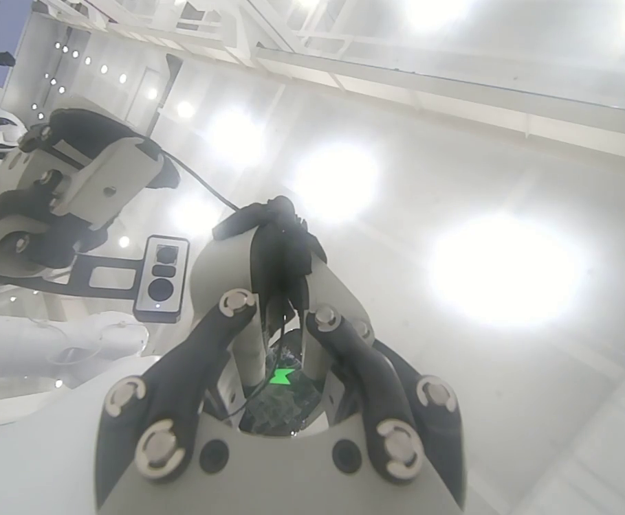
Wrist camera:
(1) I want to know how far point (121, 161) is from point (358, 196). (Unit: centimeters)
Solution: About 260.4 cm apart.
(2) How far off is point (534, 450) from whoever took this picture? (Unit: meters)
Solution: Maybe 1.876 m.
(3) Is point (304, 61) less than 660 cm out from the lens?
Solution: yes
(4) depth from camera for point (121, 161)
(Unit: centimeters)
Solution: 16.6 cm.
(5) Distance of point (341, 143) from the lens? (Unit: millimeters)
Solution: It's about 2874 mm away.
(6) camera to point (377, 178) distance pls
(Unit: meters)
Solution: Depth: 2.654 m.
